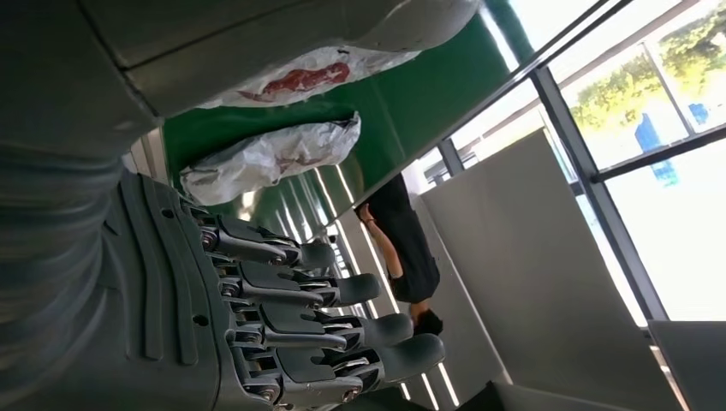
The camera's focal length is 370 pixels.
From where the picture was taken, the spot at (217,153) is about 0.71 m away.
